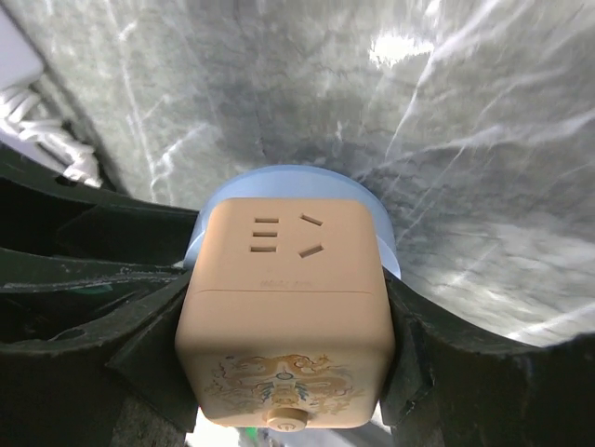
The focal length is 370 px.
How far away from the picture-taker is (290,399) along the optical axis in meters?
0.104

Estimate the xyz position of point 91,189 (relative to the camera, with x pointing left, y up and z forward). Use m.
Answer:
(0.102, 0.015, 0.174)

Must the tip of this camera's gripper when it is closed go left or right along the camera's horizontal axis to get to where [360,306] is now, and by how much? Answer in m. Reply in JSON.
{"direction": "right", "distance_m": 0.019}

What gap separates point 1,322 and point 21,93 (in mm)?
274

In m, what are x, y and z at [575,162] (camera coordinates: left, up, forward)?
(-0.089, 0.019, 0.118)

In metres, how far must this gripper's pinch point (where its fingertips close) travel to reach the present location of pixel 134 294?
0.066

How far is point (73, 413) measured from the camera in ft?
0.202

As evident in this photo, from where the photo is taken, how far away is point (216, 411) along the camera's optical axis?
110 millimetres

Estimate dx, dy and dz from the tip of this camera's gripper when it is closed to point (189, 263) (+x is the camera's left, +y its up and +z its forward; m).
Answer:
(0.045, 0.000, 0.010)

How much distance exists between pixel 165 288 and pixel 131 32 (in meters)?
0.186

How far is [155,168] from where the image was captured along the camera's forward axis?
322 millimetres

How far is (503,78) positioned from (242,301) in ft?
0.347

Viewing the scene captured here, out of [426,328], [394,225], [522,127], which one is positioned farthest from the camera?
[394,225]

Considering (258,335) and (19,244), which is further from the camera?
(19,244)

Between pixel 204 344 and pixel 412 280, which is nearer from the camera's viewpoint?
pixel 204 344

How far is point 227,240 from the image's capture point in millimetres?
109

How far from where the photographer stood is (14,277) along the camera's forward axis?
130mm

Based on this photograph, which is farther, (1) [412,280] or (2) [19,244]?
(1) [412,280]

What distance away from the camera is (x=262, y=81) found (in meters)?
0.180

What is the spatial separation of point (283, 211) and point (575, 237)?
0.108 m

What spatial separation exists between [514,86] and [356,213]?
64mm

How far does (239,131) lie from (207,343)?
0.154 m

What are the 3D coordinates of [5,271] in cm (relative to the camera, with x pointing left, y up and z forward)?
(10.8, -1.8, 13.0)

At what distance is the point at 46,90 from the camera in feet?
1.197

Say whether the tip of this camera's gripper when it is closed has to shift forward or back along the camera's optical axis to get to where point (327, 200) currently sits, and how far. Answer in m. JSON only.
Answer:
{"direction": "back", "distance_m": 0.026}

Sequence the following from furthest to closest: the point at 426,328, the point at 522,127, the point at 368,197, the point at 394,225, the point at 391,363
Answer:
the point at 394,225 → the point at 368,197 → the point at 522,127 → the point at 391,363 → the point at 426,328

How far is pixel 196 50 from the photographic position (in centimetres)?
19.5
